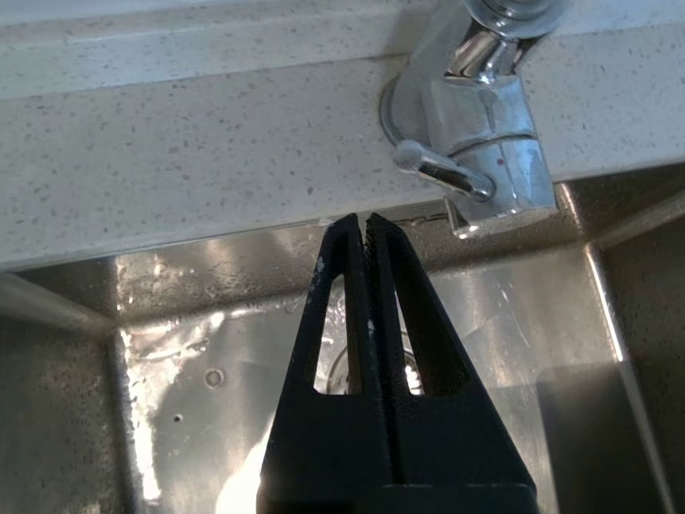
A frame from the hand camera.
1. How far into the scene is the spot at x=244, y=38, counting from the camera? I need it in centimetres. A rough figure will do.
Around 26 cm.
2. Give me the depth of the faucet seen at x=478, y=156. I need it in centimetres. A rough figure will do.
Its depth is about 22 cm.
3. Who's closer to the camera, the spot at x=161, y=329 or the spot at x=246, y=220?
The spot at x=246, y=220 is the nearer one.
